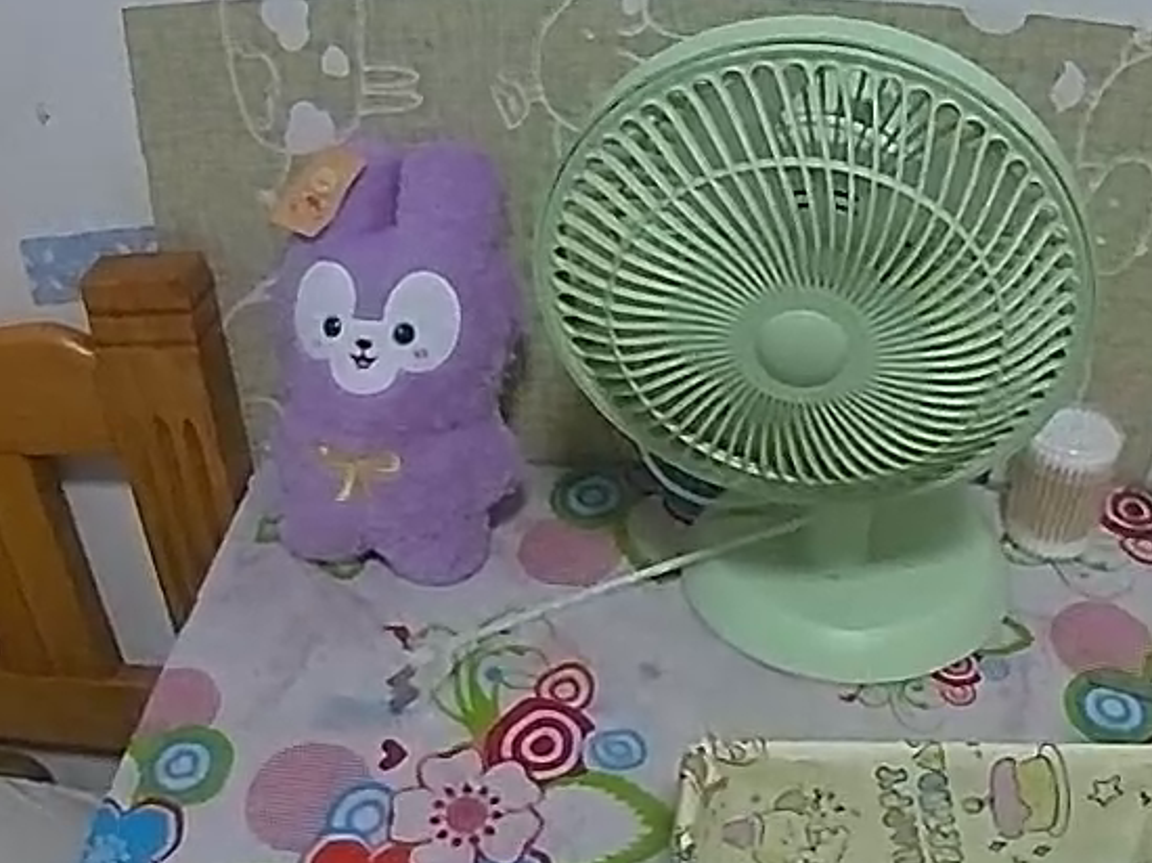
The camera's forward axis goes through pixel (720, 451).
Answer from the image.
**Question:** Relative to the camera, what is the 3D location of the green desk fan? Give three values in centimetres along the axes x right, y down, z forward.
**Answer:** (2.1, -9.2, 44.7)

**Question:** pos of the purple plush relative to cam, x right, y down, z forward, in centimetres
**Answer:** (-17.4, -10.6, 62.2)

